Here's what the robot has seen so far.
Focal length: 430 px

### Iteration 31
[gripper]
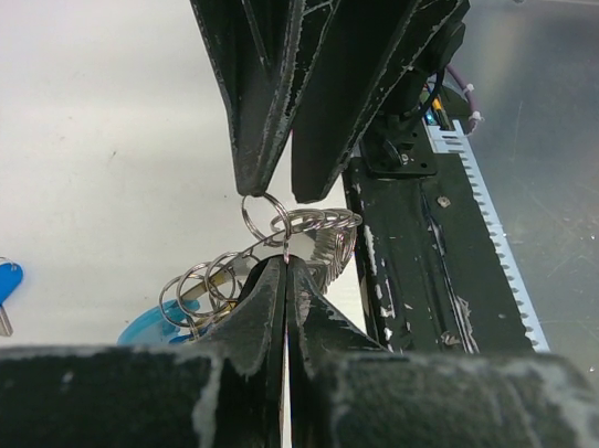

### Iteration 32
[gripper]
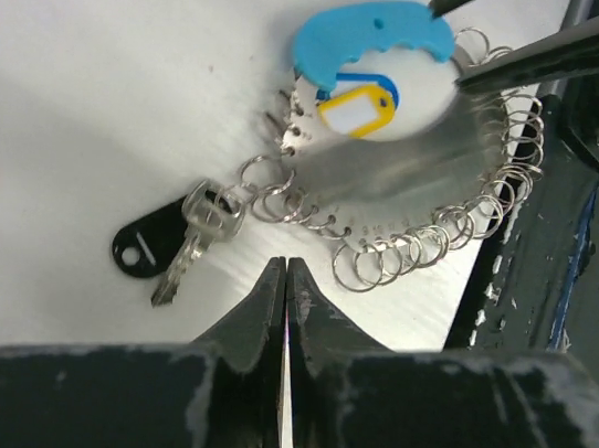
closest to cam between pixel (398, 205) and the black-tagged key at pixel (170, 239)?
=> The black-tagged key at pixel (170, 239) is nearer.
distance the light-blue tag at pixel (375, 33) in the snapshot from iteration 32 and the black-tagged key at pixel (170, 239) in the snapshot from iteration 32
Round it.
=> Roughly 14 centimetres in a straight line.
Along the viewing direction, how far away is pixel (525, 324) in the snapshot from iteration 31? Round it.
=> Looks like 34 centimetres.
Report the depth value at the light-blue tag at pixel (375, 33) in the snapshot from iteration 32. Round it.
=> It's 22 centimetres away.
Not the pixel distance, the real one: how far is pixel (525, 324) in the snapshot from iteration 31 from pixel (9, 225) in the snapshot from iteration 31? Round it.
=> Close to 41 centimetres.
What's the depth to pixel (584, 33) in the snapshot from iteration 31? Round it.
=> Around 60 centimetres.
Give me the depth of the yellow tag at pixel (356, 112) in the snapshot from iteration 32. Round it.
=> Roughly 21 centimetres from the viewpoint.
